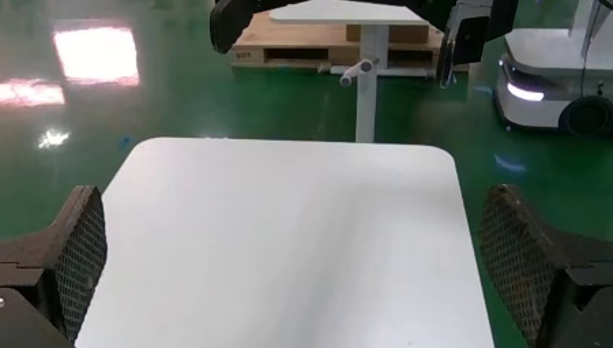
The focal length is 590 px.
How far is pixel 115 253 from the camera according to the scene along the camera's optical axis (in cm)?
71.6

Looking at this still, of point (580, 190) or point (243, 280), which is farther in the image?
point (580, 190)

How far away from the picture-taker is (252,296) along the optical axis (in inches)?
26.95

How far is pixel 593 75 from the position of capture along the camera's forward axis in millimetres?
2048

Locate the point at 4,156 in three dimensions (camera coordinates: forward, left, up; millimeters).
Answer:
(2218, 1187, 70)

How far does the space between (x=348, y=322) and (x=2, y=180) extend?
1.849 metres

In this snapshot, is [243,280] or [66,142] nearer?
[243,280]

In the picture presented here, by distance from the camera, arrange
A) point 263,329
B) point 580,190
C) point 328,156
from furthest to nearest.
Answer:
point 580,190 > point 328,156 > point 263,329

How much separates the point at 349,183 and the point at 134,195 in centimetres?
31.4

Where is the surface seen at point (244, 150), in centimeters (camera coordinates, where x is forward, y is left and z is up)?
(93.5, 10.0, 3.7)

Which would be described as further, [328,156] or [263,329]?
[328,156]

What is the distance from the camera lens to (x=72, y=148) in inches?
89.55

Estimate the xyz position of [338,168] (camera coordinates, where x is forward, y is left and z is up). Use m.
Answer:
(0.925, -0.047, 0.009)

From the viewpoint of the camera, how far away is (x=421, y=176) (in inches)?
36.56

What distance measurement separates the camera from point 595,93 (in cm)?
207.9

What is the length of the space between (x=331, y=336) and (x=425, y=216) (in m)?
0.266

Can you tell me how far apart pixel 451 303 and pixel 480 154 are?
1.409 m

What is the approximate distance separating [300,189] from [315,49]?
205.9cm

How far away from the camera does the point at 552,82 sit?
2104mm

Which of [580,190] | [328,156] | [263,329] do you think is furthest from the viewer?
[580,190]

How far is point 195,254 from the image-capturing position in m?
0.729

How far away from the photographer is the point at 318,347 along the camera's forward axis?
0.638m

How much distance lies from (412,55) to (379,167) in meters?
1.934
